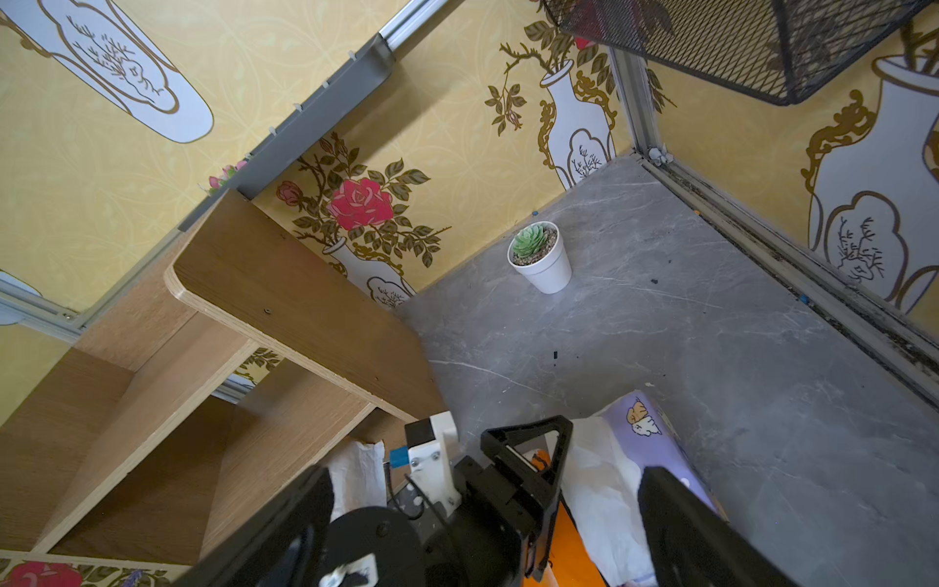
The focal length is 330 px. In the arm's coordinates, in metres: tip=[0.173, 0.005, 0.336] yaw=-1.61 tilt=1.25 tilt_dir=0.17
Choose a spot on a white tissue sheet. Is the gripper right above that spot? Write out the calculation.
White tissue sheet: pixel (601, 478)
Going straight down, the gripper lands at: (667, 575)
Gap right in the picture: about -0.024 m
Gap up in the picture: about 0.063 m
Picture right, in the arm's axes = (cos(yaw), sin(yaw)) = (cos(-1.61), sin(-1.61)) = (-0.039, -0.999)
Picture up, in the arm's axes = (-sin(yaw), cos(yaw)) = (0.999, -0.039)
Move = gap right * picture right + gap up * picture up = -0.024 * (-0.039, -0.999) + 0.063 * (0.999, -0.039) = (0.064, 0.022) m
Goal = tip + move = (0.173, 0.005) + (0.064, 0.022) = (0.237, 0.027) m
Length of the move = sqrt(0.064^2 + 0.022^2) = 0.068 m
Lined up (within 0.02 m)? 0.068 >= 0.02, so no
